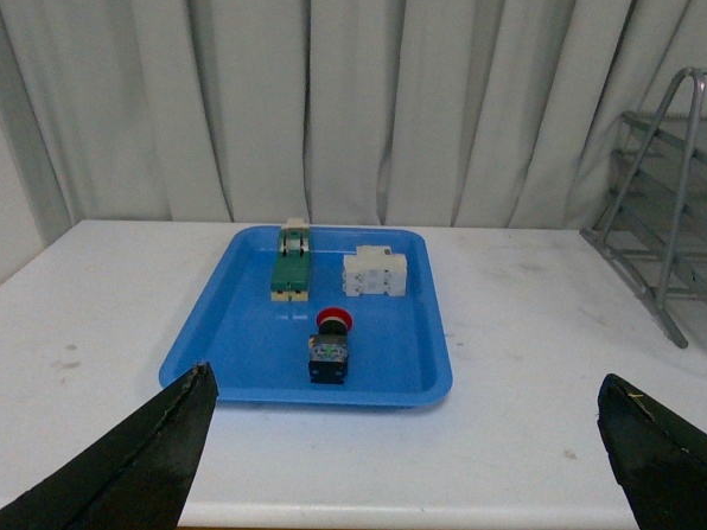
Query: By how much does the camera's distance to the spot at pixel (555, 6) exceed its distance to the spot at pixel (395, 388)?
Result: About 119 mm.
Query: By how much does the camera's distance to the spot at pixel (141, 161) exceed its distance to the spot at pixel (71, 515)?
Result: About 626 mm.
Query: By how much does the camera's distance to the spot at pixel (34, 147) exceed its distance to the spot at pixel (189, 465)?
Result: About 571 mm.
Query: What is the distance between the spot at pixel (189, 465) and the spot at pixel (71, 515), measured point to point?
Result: About 28 mm.
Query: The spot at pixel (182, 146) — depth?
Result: About 662 mm.
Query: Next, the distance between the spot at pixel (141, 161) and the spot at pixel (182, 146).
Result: About 74 mm.
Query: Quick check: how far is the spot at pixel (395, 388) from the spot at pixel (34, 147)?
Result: About 597 mm.
